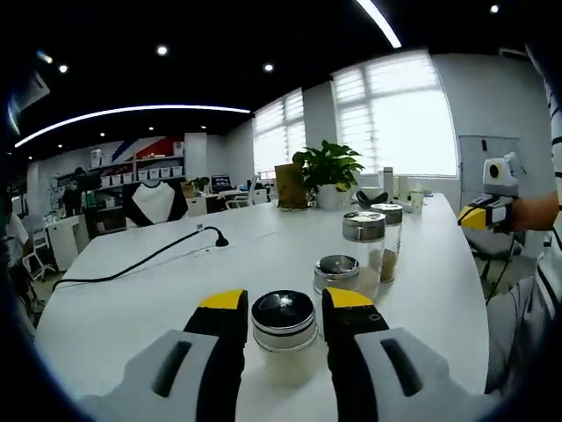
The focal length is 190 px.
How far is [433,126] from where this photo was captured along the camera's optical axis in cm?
153.3

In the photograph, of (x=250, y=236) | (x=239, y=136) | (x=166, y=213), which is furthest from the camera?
(x=239, y=136)

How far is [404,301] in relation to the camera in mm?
194

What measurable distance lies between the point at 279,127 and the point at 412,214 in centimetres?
341.5

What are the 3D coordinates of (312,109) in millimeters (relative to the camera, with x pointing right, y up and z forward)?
(423, 1677, 2786)

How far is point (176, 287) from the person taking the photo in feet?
0.876

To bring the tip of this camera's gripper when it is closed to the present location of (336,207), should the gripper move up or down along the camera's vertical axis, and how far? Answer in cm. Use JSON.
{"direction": "up", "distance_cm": 6.0}

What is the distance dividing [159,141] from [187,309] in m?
5.381

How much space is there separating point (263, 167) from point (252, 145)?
72.1cm

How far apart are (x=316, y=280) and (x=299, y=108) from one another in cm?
350.8

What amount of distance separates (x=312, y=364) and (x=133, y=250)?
598 mm

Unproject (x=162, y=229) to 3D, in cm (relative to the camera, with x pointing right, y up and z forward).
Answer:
(-57.2, -9.2, 71.0)

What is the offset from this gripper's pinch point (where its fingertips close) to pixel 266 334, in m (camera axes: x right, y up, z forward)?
(-0.010, -0.029, -0.028)

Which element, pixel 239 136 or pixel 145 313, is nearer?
pixel 145 313

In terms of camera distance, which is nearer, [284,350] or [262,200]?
[284,350]

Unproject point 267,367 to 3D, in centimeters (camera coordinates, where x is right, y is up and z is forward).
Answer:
(-1.9, -15.2, 12.9)

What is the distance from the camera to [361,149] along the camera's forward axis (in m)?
2.357

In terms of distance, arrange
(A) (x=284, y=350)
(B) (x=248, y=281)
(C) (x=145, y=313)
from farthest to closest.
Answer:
(B) (x=248, y=281) → (C) (x=145, y=313) → (A) (x=284, y=350)

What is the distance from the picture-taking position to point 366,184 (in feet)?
7.758

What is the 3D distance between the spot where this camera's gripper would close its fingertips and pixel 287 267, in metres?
0.232

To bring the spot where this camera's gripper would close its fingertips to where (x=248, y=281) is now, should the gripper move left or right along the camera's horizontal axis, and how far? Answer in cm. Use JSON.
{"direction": "left", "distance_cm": 6.5}

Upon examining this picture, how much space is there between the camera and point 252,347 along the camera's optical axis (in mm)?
155

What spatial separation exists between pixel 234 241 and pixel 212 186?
285.0cm

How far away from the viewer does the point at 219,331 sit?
6.3 cm

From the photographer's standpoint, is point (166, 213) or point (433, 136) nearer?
point (166, 213)

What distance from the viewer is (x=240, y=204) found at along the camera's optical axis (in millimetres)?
2720

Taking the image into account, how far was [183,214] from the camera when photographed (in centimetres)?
108.8
